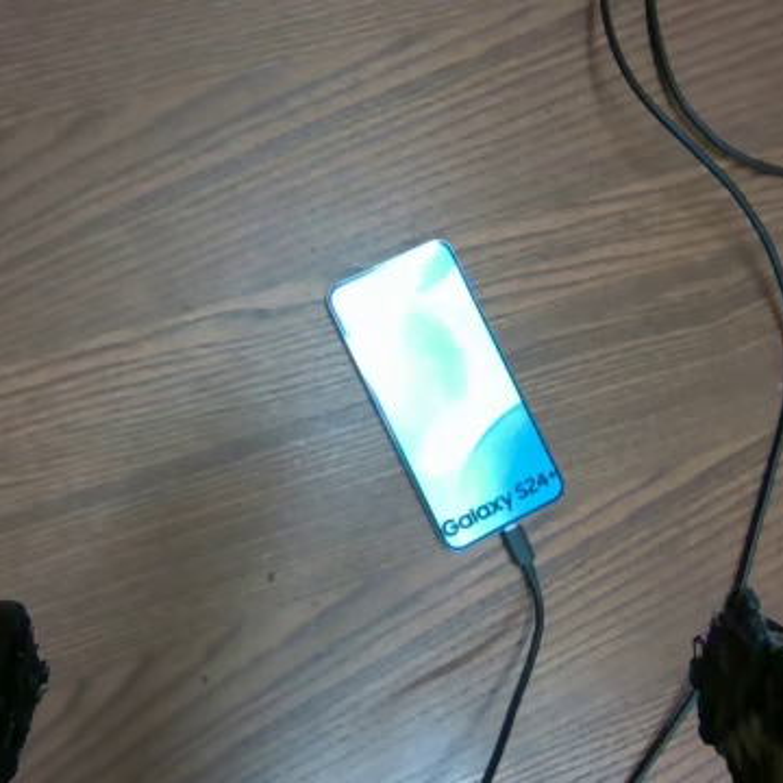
Seen from the camera, the phone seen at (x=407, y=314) lies at a depth of 15.1 in.
From the hand's current position, the phone is to the right.
